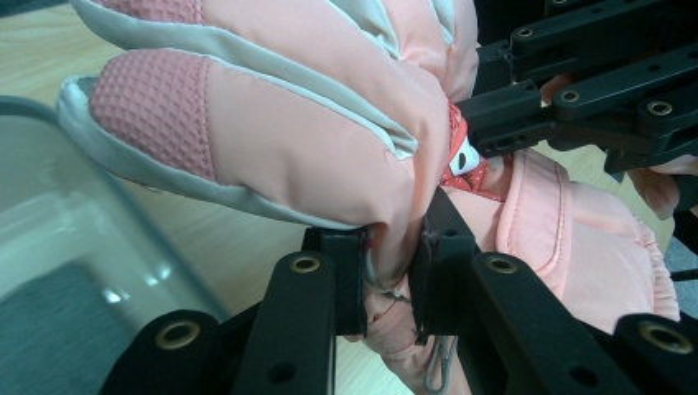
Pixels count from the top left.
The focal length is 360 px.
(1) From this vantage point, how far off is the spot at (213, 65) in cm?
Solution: 6.8
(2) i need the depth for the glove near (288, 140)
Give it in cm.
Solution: 7.2
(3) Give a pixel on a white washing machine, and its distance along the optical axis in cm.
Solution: not in view
